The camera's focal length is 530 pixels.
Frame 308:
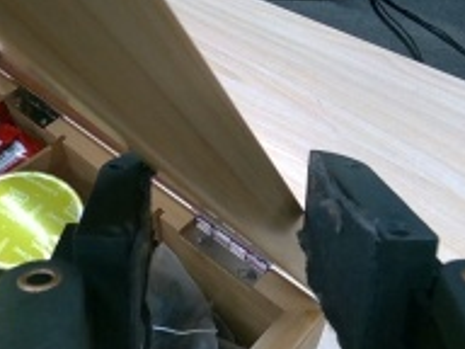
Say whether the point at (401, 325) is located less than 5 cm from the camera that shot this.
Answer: no
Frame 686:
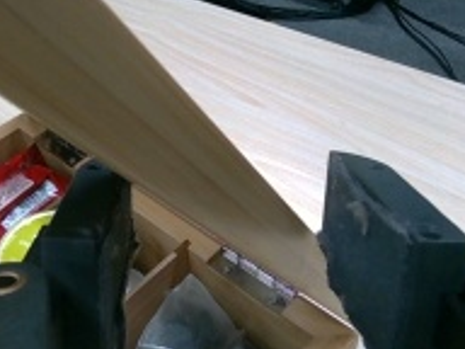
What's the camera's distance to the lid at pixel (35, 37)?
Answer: 5.4 cm
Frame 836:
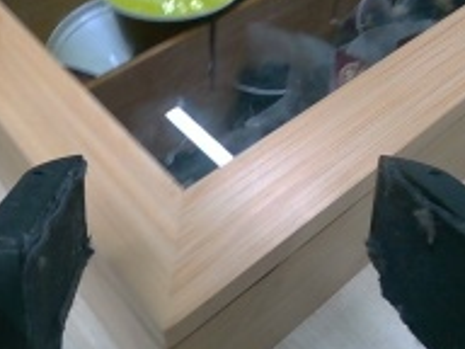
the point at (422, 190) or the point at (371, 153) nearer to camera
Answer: the point at (422, 190)
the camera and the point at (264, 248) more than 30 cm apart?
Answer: no
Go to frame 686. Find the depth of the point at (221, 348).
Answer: 20.6 cm
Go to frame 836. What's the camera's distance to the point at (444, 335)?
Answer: 8.0 cm
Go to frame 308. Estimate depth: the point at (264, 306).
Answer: 20.6 cm
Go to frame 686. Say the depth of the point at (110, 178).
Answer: 8.6 cm
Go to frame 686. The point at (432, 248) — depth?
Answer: 7.2 cm
